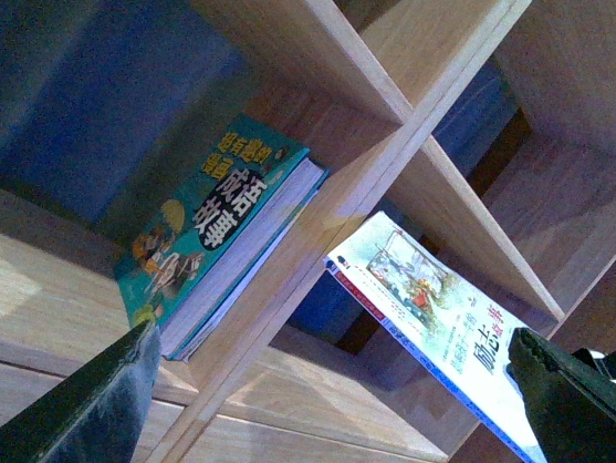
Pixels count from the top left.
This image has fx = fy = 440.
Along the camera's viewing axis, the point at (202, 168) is 20.7 in out.
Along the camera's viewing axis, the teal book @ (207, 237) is 17.2 in out.
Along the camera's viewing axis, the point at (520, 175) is 38.1 in out.
